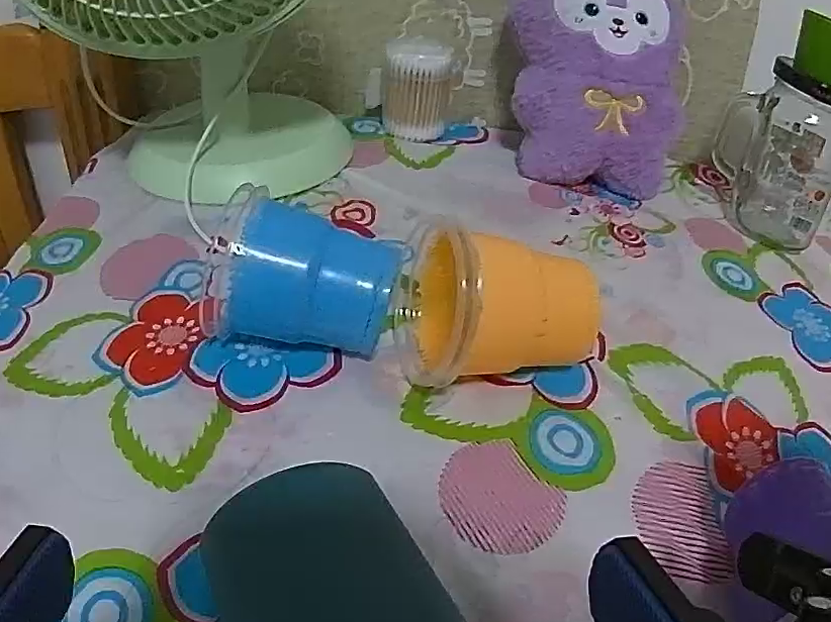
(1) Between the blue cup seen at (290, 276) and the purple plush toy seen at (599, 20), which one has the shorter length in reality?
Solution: The blue cup.
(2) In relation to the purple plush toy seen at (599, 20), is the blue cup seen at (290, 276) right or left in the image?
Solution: Left.
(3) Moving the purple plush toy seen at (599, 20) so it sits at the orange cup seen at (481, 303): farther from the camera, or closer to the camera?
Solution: Closer.
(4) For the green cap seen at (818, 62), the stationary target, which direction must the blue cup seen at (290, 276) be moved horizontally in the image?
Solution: Right.
